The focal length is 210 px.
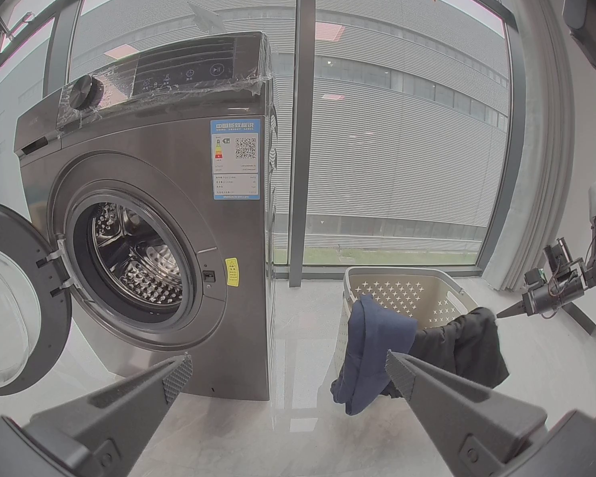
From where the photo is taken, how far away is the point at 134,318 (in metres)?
0.38

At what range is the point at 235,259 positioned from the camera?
0.32 m

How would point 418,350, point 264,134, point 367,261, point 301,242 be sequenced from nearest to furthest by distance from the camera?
point 264,134, point 418,350, point 301,242, point 367,261

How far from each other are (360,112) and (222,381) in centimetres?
121.1

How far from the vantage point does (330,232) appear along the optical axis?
1.17 meters

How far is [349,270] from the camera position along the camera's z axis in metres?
0.60

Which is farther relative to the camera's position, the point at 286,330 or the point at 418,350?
the point at 286,330

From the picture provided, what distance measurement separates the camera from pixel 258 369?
0.43 meters

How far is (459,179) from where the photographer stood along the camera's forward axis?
1101 millimetres

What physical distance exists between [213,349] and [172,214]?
0.30 meters

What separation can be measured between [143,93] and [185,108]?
0.07 meters

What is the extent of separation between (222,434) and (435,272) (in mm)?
821

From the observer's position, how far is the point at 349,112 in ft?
3.02

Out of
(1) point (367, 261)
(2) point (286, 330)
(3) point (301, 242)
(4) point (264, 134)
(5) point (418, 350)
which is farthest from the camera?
(1) point (367, 261)

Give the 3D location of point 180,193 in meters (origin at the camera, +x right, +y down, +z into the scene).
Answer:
(-0.172, -0.069, 0.277)

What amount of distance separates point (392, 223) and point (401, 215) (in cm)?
6.9

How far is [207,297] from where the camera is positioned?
353 millimetres

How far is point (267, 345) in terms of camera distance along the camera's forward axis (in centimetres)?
40.4

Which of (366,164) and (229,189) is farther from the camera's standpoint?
(366,164)

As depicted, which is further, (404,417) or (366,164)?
(366,164)

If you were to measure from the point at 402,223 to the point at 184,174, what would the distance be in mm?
1218

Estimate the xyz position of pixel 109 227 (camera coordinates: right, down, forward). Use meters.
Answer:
(-0.619, -0.047, 0.530)

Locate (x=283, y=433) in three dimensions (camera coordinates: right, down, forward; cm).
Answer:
(-3.2, 53.3, 42.7)
